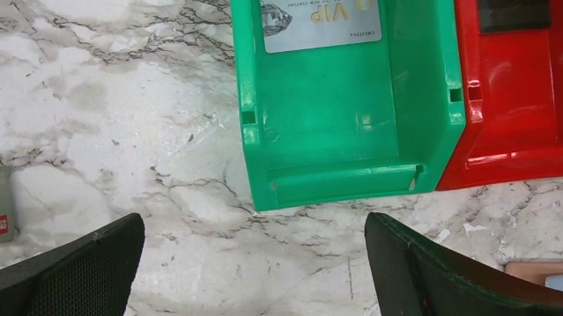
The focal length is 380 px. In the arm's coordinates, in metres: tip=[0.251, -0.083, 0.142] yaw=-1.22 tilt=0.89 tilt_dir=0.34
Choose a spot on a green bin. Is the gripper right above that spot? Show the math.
Green bin: at (351, 98)
Spot straight below the gripper: (258, 205)
Gap right in the picture ~ 0.068 m
Gap up in the picture ~ 0.075 m
Picture right, in the arm's axes = (cos(yaw), sin(yaw)) = (cos(-1.22), sin(-1.22)) = (0.344, -0.939)
Picture up, in the arm's axes = (-sin(yaw), cos(yaw)) = (0.939, 0.344)
Move = gap right * picture right + gap up * picture up = 0.068 * (0.344, -0.939) + 0.075 * (0.939, 0.344) = (0.094, -0.038) m
New position = tip + move = (0.251, -0.083) + (0.094, -0.038) = (0.345, -0.121) m
Length of the move = sqrt(0.094**2 + (-0.038)**2) = 0.101 m
Lined up (within 0.02 m)? 0.101 >= 0.02, so no
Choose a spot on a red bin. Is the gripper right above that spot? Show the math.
Red bin: at (553, 100)
Spot straight below the gripper: (258, 205)
Gap right in the picture ~ 0.222 m
Gap up in the picture ~ 0.074 m
Picture right, in the arm's axes = (cos(yaw), sin(yaw)) = (cos(-1.22), sin(-1.22)) = (0.344, -0.939)
Picture up, in the arm's axes = (-sin(yaw), cos(yaw)) = (0.939, 0.344)
Move = gap right * picture right + gap up * picture up = 0.222 * (0.344, -0.939) + 0.074 * (0.939, 0.344) = (0.146, -0.183) m
New position = tip + move = (0.251, -0.083) + (0.146, -0.183) = (0.397, -0.266) m
Length of the move = sqrt(0.146**2 + (-0.183)**2) = 0.234 m
Lined up (within 0.02 m)? 0.234 >= 0.02, so no
